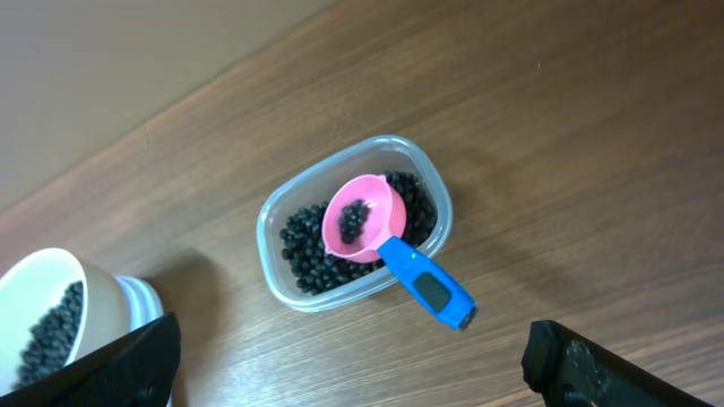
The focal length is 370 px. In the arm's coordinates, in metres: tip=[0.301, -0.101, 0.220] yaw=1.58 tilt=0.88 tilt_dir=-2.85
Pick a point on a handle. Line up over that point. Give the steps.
Handle: pixel (436, 289)
Going straight down, the gripper lands at: (451, 353)
Error right in the image ~ 0.004 m
Error up in the image ~ 0.035 m
Image right, in the arm's axes = (cos(yaw), sin(yaw)) = (cos(1.58), sin(1.58)) = (-0.009, 1.000)
Image up, in the arm's axes = (-sin(yaw), cos(yaw)) = (-1.000, -0.009)
Move = error right * image right + error up * image up = 0.004 * (-0.009, 1.000) + 0.035 * (-1.000, -0.009) = (-0.035, 0.004) m
Target = tip + move = (0.301, -0.101) + (-0.035, 0.004) = (0.266, -0.097) m
Length of the move = sqrt((-0.035)**2 + 0.004**2) = 0.035 m
Lined up already (within 0.02 m)? 0.035 >= 0.02, so no
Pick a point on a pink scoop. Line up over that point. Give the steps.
Pink scoop: pixel (368, 188)
Going straight down, the gripper lands at: (451, 353)
Error right in the image ~ -0.054 m
Error up in the image ~ 0.135 m
Image right, in the arm's axes = (cos(yaw), sin(yaw)) = (cos(1.58), sin(1.58)) = (-0.009, 1.000)
Image up, in the arm's axes = (-sin(yaw), cos(yaw)) = (-1.000, -0.009)
Move = error right * image right + error up * image up = -0.054 * (-0.009, 1.000) + 0.135 * (-1.000, -0.009) = (-0.135, -0.055) m
Target = tip + move = (0.301, -0.101) + (-0.135, -0.055) = (0.166, -0.156) m
Length of the move = sqrt((-0.135)**2 + (-0.055)**2) = 0.146 m
Lined up already (within 0.02 m)? 0.146 >= 0.02, so no
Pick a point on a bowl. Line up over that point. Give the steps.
Bowl: pixel (386, 153)
Going straight down, the gripper lands at: (451, 353)
Error right in the image ~ -0.034 m
Error up in the image ~ 0.159 m
Image right, in the arm's axes = (cos(yaw), sin(yaw)) = (cos(1.58), sin(1.58)) = (-0.009, 1.000)
Image up, in the arm's axes = (-sin(yaw), cos(yaw)) = (-1.000, -0.009)
Move = error right * image right + error up * image up = -0.034 * (-0.009, 1.000) + 0.159 * (-1.000, -0.009) = (-0.159, -0.035) m
Target = tip + move = (0.301, -0.101) + (-0.159, -0.035) = (0.142, -0.136) m
Length of the move = sqrt((-0.159)**2 + (-0.035)**2) = 0.163 m
Lined up already (within 0.02 m)? 0.163 >= 0.02, so no
